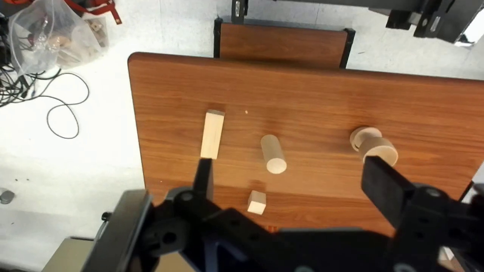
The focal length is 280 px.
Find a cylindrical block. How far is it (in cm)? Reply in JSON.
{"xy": [276, 164], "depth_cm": 42.6}
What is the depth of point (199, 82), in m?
0.435
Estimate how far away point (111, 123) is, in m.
1.381
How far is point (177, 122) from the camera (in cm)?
47.7
